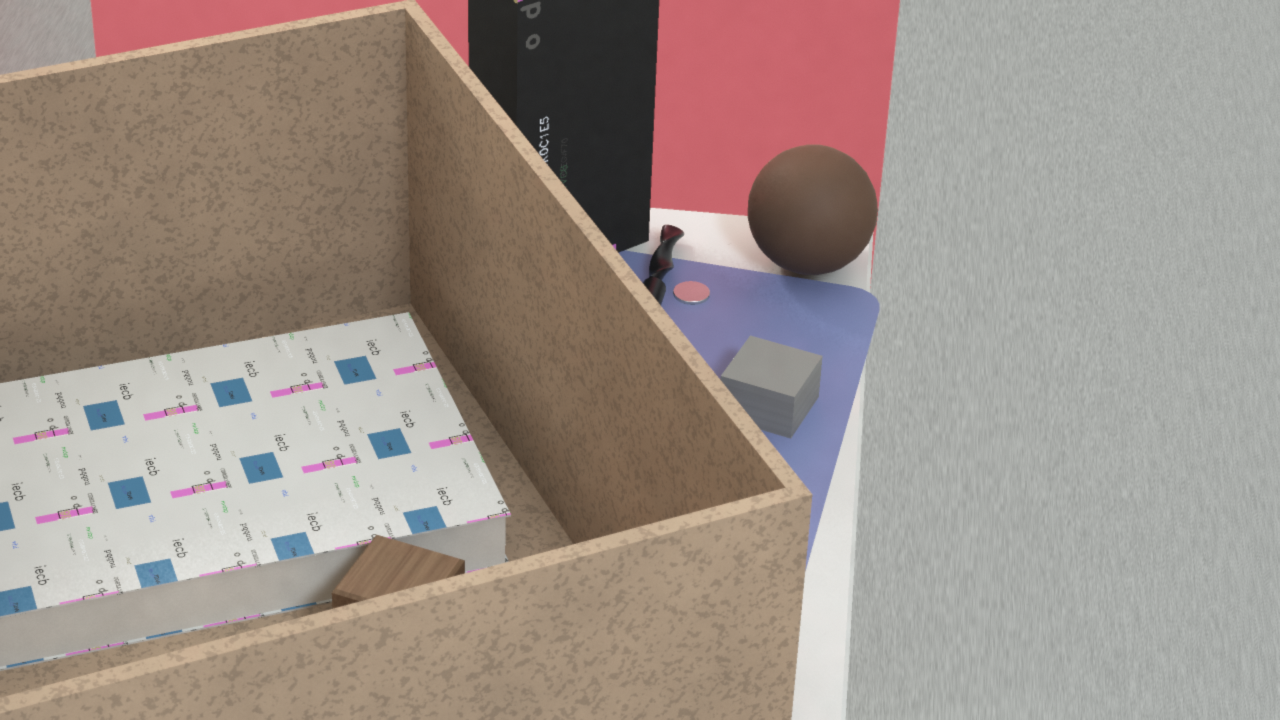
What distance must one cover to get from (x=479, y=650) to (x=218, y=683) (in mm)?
95

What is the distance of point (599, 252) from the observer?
3.569 ft

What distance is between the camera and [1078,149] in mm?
2792

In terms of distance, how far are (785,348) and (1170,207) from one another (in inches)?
59.05

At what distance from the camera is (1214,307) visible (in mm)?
2564

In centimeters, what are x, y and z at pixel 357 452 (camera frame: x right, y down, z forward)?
(-12.6, 4.1, 119.9)

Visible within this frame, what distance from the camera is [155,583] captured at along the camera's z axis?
112.2cm

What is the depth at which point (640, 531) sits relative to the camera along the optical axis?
3.100 feet

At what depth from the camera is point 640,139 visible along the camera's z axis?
1362mm

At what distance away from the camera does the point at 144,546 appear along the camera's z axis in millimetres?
1141

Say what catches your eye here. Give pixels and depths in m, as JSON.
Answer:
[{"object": "block", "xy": [774, 384], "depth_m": 1.265}]

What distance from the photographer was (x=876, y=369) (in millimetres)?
2463

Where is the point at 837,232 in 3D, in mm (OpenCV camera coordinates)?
(99, -64, 1345)

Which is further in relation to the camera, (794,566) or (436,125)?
(436,125)

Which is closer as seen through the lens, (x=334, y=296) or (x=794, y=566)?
(x=794, y=566)

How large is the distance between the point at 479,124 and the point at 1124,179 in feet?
5.449

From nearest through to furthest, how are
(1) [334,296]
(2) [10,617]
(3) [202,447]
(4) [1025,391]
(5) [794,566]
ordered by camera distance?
(5) [794,566] < (2) [10,617] < (3) [202,447] < (1) [334,296] < (4) [1025,391]

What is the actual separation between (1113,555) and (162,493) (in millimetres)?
1250
